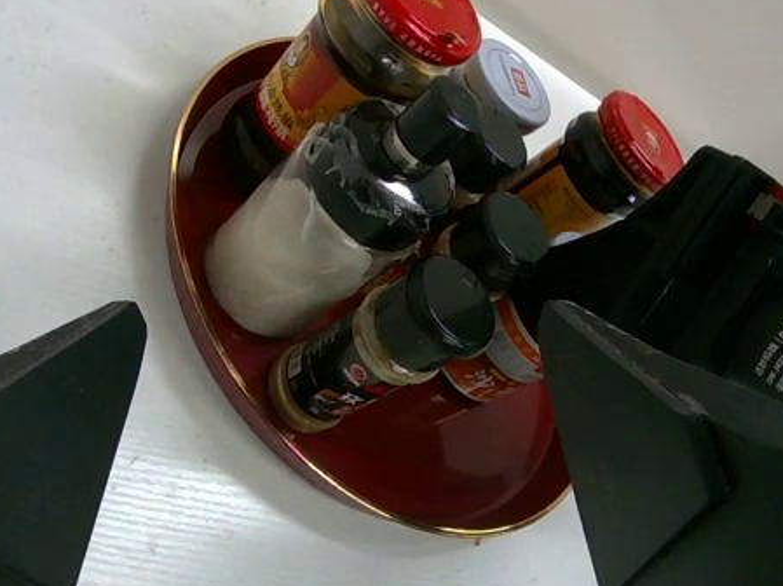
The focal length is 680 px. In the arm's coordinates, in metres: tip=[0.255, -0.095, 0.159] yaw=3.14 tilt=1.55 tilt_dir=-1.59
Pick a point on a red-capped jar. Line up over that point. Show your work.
Red-capped jar: at (394, 23)
Going straight down, the gripper lands at: (93, 492)
Gap right in the image ≈ 0.032 m
Gap up in the image ≈ 0.150 m
Image right, in the arm's axes = (cos(yaw), sin(yaw)) = (cos(3.14), sin(3.14)) = (-1.000, 0.002)
Image up, in the arm's axes = (-sin(yaw), cos(yaw)) = (-0.002, -1.000)
Move = gap right × image right + gap up × image up = 0.032 × (-1.000, 0.002) + 0.150 × (-0.002, -1.000) = (-0.032, -0.150) m
New position = tip + move = (0.255, -0.095) + (-0.032, -0.150) = (0.223, -0.245) m
Distance to move = √((-0.032)² + (-0.150)²) = 0.153 m
Lined up already (within 0.02 m)? 0.153 ≥ 0.02, so no
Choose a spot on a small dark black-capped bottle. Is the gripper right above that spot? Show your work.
Small dark black-capped bottle: at (426, 320)
Going straight down, the gripper lands at: (93, 492)
Gap right in the image ≈ 0.066 m
Gap up in the image ≈ 0.043 m
Image right, in the arm's axes = (cos(yaw), sin(yaw)) = (cos(3.14), sin(3.14)) = (-1.000, 0.002)
Image up, in the arm's axes = (-sin(yaw), cos(yaw)) = (-0.002, -1.000)
Move = gap right × image right + gap up × image up = 0.066 × (-1.000, 0.002) + 0.043 × (-0.002, -1.000) = (-0.066, -0.043) m
New position = tip + move = (0.255, -0.095) + (-0.066, -0.043) = (0.189, -0.138) m
Distance to move = √((-0.066)² + (-0.043)²) = 0.079 m
Lined up (within 0.02 m)? 0.079 ≥ 0.02, so no
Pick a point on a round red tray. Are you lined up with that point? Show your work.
Round red tray: at (483, 471)
Going straight down, the gripper lands at: (93, 492)
Gap right in the image ≈ 0.198 m
Gap up in the image ≈ 0.046 m
Image right, in the arm's axes = (cos(yaw), sin(yaw)) = (cos(3.14), sin(3.14)) = (-1.000, 0.002)
Image up, in the arm's axes = (-sin(yaw), cos(yaw)) = (-0.002, -1.000)
Move = gap right × image right + gap up × image up = 0.198 × (-1.000, 0.002) + 0.046 × (-0.002, -1.000) = (-0.198, -0.046) m
New position = tip + move = (0.255, -0.095) + (-0.198, -0.046) = (0.057, -0.141) m
Distance to move = √((-0.198)² + (-0.046)²) = 0.203 m
Lined up (within 0.02 m)? 0.203 ≥ 0.02, so no
